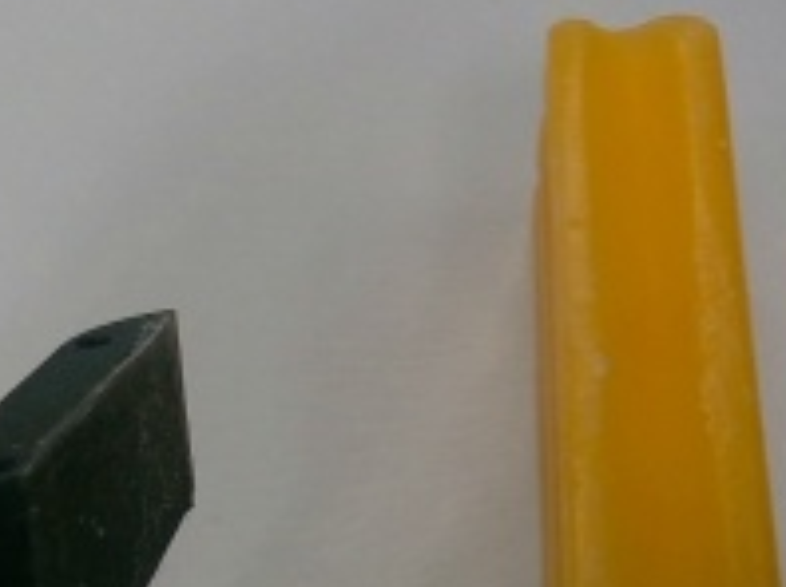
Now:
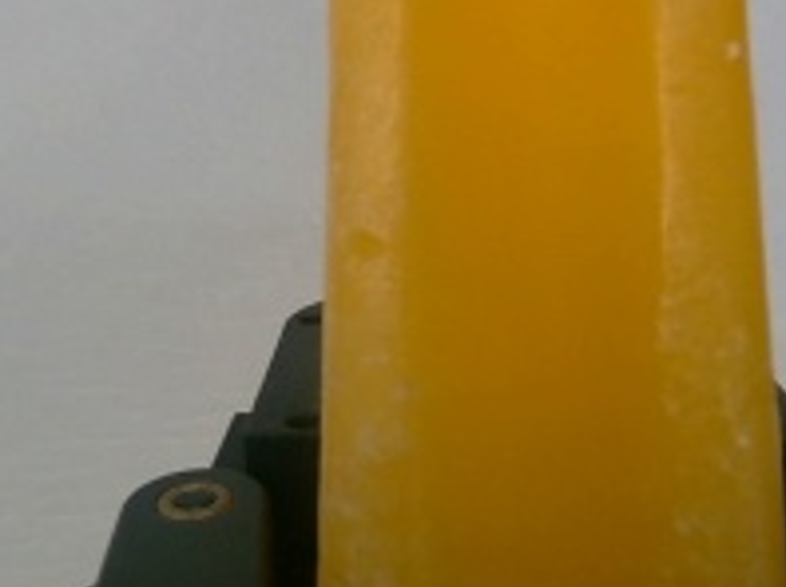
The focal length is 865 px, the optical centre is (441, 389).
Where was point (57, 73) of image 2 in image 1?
[323, 138]
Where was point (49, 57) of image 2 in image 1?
[317, 128]
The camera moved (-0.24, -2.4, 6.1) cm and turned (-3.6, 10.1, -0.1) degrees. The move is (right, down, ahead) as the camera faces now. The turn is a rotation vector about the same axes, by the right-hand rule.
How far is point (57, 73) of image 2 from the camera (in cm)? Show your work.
Match in image 1: (323, 138)
Lens distortion: small
Corrected for the turn = (323, 138) rotated by (3.6, -10.1, 0.1) degrees = (158, 66)
Shift in x = 158 - 57 = 101 px
Pixels from centre = 158 - 441 = -283 px
Depth = (focal length · move right - pixels from centre · move ahead) / shift = (865 · (-0.24) - (-283) · 6.1) / 101 = (-207.6 - (-1726.3)) / 101 = 1518.7 / 101 = 15.0 cm
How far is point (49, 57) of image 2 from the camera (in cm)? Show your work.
Match in image 1: (317, 128)
Lens distortion: small
Corrected for the turn = (317, 128) rotated by (3.6, -10.1, 0.1) degrees = (151, 54)
Shift in x = 151 - 49 = 102 px
Pixels from centre = 151 - 441 = -290 px
Depth = (focal length · move right - pixels from centre · move ahead) / shift = (865 · (-0.24) - (-290) · 6.1) / 102 = (-207.6 - (-1769)) / 102 = 1561.4 / 102 = 15.3 cm
